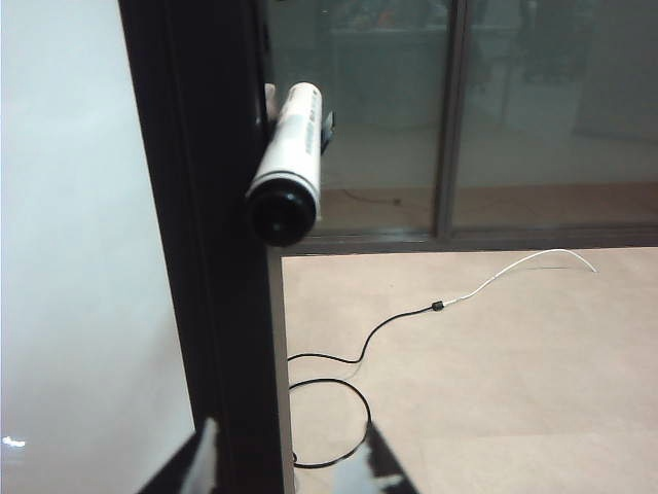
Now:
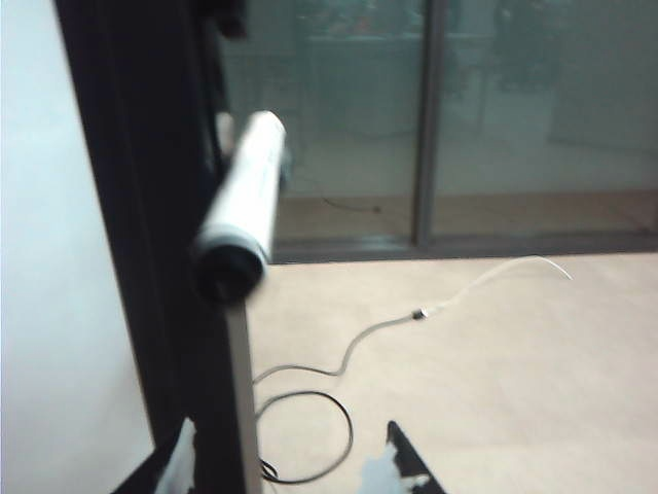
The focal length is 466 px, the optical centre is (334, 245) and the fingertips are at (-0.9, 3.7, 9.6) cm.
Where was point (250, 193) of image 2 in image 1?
[300, 146]
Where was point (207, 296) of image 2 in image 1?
[261, 235]
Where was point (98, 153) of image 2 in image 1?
[149, 113]
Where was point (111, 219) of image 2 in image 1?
[160, 177]
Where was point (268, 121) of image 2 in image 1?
[309, 90]
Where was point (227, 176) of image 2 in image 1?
[276, 134]
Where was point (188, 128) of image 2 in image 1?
[239, 86]
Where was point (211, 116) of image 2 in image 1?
[260, 75]
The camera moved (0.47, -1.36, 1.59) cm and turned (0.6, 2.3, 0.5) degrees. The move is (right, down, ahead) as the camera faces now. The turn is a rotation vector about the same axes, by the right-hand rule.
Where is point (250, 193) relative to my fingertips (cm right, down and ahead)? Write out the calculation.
Same point in image 1: (300, 146)
Lens distortion: small
Corrected for the turn = (300, 146) rotated by (-0.6, -2.3, -0.5) degrees = (280, 151)
Disparity in y = 151 − 193 = -42 px
Pixels from centre = 151 − 245 = -94 px
Depth = (focal length × move down − pixels from centre × move ahead) ÷ disparity = (466 × (-1.36) − (-94) × 1.59) ÷ (-42) = (-633.76 − (-149.46)) ÷ (-42) = -484.3 ÷ (-42) = 11.5 cm
Right of the camera = (x − centre x) × depth ÷ focal length = (250 − 334) × 11.5 ÷ 466 = -2.1 cm
Down from the camera = (y − centre y) × depth ÷ focal length = (193 − 245) × 11.5 ÷ 466 = -1.3 cm
From the fingertips = (right, down, depth) − fingertips = (-2.1, -1.3, 11.5) − (-0.9, 3.7, 9.6) = (-1.2, -5.0, 1.9) cm
Would closing now pinch that exact spot? no
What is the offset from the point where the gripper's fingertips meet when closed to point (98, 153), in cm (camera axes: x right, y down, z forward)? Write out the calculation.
Same point in image 1: (149, 113)
Lens distortion: small
Corrected for the turn = (149, 113) rotated by (-0.6, -2.3, -0.5) degrees = (126, 118)
Disparity in y = 118 − 153 = -35 px
Pixels from centre = 118 − 245 = -127 px
Depth = (focal length × move down − pixels from centre × move ahead) ÷ disparity = (466 × (-1.36) − (-127) × 1.59) ÷ (-35) = (-633.76 − (-201.93)) ÷ (-35) = -431.83 ÷ (-35) = 12.3 cm
Right of the camera = (x − centre x) × depth ÷ focal length = (98 − 334) × 12.3 ÷ 466 = -6.2 cm
Down from the camera = (y − centre y) × depth ÷ focal length = (153 − 245) × 12.3 ÷ 466 = -2.4 cm
From the fingertips = (right, down, depth) − fingertips = (-6.2, -2.4, 12.3) − (-0.9, 3.7, 9.6) = (-5.3, -6.1, 2.7) cm
Would closing now pinch that exact spot? no
